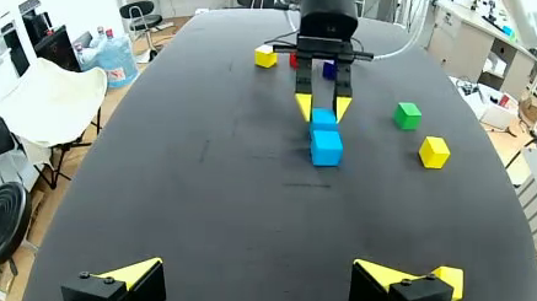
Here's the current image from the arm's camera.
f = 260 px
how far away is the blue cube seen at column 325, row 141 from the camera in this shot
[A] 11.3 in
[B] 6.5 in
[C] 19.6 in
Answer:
A
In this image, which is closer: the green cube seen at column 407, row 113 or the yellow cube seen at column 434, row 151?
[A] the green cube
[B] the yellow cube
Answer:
B
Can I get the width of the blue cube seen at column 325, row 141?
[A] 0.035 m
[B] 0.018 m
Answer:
A
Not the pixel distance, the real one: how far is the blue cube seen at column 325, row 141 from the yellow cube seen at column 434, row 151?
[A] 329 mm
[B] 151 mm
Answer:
B
